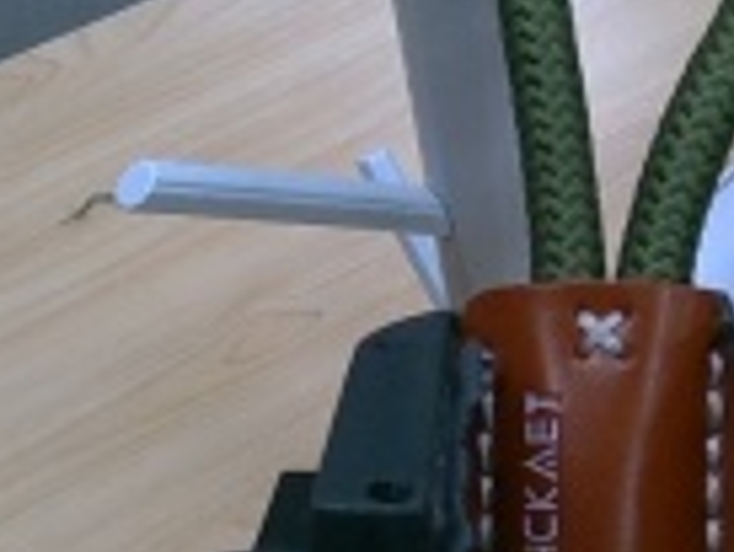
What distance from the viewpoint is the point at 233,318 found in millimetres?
359

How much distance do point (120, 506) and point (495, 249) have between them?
0.567 ft

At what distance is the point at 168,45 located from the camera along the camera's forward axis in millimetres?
458

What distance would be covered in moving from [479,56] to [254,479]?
184mm

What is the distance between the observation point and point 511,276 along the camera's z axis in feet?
0.622

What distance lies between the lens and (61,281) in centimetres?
38.0

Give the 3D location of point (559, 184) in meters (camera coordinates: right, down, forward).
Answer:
(0.017, -0.008, 0.098)

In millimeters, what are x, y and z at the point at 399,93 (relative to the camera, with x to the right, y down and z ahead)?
(13, -64, 421)

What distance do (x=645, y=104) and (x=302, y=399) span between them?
0.164 meters

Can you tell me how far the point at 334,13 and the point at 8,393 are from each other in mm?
197

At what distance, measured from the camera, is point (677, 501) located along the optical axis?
9.0cm

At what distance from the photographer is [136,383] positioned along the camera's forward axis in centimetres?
34.7

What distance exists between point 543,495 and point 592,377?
0.010 meters

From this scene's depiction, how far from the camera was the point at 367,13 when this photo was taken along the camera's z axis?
45.6 cm

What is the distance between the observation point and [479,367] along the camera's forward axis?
93mm

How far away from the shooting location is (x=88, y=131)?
0.429 metres

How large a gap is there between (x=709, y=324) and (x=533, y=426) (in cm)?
1.7

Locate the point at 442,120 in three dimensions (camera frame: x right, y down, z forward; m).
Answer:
(0.012, -0.023, 0.173)
